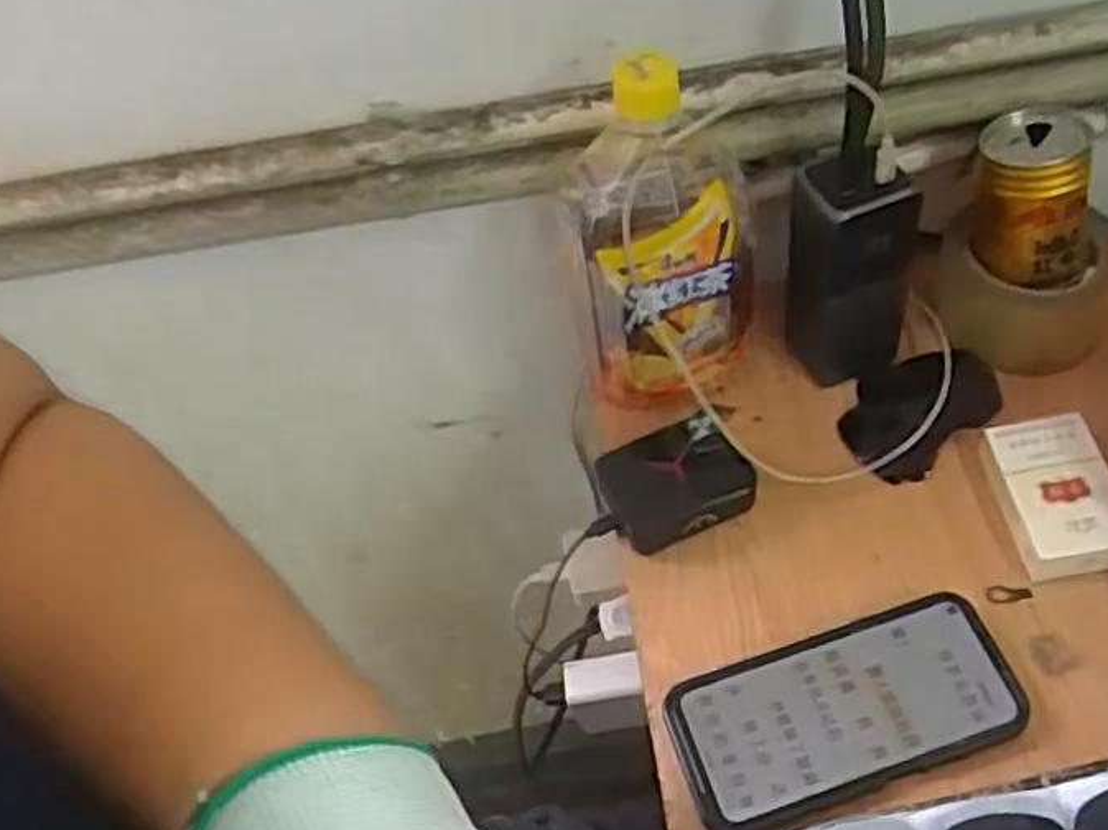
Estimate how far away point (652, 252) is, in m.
0.516
